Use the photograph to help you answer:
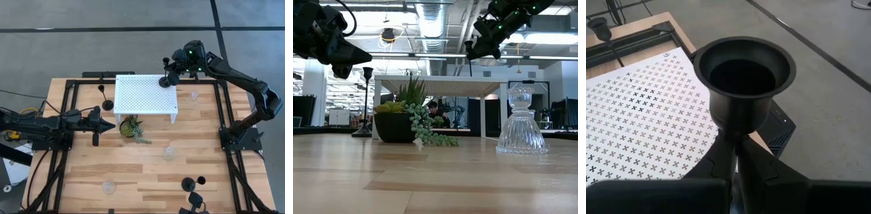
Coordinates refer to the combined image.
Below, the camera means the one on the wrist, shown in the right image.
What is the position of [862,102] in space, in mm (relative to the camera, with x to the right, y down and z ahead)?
(933, -31, 1406)

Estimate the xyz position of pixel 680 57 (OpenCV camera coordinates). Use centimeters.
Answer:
(-8.1, -8.3, 32.0)

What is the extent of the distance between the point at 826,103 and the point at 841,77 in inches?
12.49

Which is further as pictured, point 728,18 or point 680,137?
point 728,18

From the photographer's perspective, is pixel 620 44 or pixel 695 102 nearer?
pixel 695 102

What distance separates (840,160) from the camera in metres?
1.161

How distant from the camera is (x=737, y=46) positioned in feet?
0.313

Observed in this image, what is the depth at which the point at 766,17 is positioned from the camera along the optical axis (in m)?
2.063

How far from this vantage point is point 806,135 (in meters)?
1.260

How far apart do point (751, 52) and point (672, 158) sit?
0.168m

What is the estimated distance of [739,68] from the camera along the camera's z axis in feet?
0.331

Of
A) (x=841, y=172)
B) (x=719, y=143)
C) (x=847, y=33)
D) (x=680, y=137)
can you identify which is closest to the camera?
(x=719, y=143)

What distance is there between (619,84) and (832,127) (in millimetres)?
1319

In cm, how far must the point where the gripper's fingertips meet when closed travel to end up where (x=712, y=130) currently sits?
13.3

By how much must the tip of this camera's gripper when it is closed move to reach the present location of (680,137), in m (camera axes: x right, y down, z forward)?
(-0.063, 0.018, 0.125)

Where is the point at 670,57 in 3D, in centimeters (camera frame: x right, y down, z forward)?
(-9.7, -8.2, 31.9)

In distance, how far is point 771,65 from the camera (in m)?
0.095

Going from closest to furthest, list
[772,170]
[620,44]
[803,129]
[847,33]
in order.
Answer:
[772,170]
[620,44]
[803,129]
[847,33]

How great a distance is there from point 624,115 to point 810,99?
138.2 cm

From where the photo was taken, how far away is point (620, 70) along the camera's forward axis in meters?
0.304

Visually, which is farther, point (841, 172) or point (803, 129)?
point (803, 129)

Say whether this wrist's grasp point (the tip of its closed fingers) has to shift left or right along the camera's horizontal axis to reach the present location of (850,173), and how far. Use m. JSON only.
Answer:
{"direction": "right", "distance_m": 0.674}

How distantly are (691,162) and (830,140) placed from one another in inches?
48.47

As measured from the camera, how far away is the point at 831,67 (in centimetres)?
161.2

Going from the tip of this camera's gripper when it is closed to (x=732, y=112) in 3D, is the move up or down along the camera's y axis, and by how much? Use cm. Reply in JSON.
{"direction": "up", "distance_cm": 1.7}

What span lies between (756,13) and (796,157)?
1.605m

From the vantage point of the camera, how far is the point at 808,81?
1.527 metres
